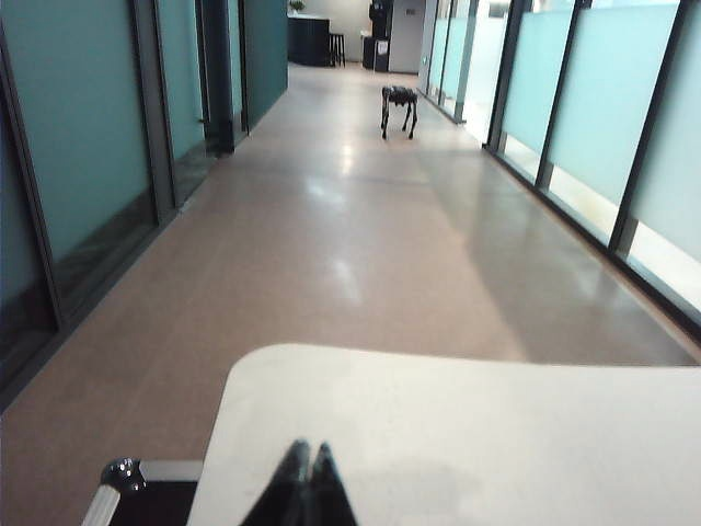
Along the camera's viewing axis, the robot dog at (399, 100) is 482 cm out.
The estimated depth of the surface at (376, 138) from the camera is 492 cm.
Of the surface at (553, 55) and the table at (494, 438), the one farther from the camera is the surface at (553, 55).
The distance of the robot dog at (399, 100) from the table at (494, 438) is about 481 cm.
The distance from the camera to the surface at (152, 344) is 170 cm.
